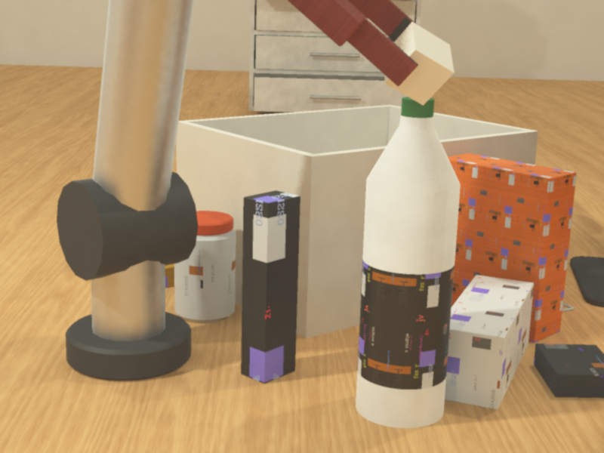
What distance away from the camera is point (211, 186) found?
125.7 centimetres

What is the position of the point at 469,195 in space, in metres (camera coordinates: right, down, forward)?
(0.207, -0.039, 1.172)

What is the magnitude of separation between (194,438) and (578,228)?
1019 millimetres

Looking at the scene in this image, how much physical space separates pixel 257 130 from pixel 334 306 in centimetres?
34.5

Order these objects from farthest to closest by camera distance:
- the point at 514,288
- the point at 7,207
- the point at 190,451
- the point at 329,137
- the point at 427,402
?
1. the point at 7,207
2. the point at 329,137
3. the point at 514,288
4. the point at 427,402
5. the point at 190,451

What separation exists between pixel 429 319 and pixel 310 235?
9.89 inches

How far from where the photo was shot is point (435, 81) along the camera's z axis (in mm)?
654

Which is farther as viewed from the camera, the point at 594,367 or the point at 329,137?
the point at 329,137

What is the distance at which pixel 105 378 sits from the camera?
0.998 metres

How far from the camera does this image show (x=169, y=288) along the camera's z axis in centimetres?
129.8

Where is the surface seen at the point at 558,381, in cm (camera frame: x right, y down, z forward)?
(26.6, 16.1, 98.8)

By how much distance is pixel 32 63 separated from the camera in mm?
4264

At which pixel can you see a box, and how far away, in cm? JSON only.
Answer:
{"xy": [571, 369], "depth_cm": 99.8}

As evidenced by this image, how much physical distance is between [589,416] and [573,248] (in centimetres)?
64.8

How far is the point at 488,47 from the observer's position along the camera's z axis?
4.291 m

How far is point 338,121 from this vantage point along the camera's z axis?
1.472m

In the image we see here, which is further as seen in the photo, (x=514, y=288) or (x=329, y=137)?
(x=329, y=137)

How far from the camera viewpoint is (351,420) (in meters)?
0.926
